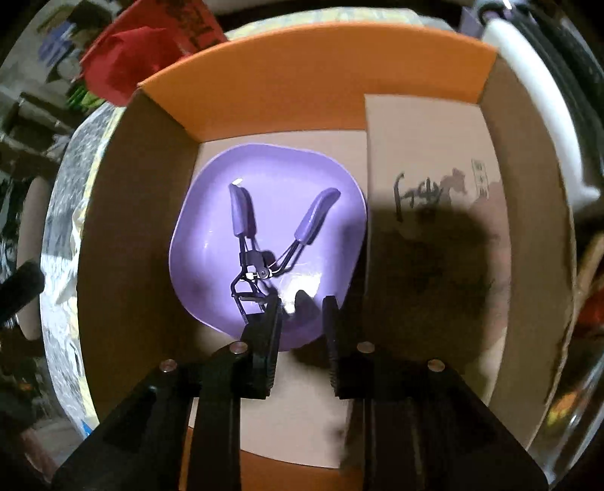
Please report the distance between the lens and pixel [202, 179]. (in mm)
~163 mm.
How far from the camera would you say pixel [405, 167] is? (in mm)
~101 mm.
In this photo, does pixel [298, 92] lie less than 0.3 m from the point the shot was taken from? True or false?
True.
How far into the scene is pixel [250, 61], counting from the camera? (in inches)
~4.0 in.
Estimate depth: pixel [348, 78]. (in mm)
~110 mm.
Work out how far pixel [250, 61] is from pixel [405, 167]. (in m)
~0.105 m.
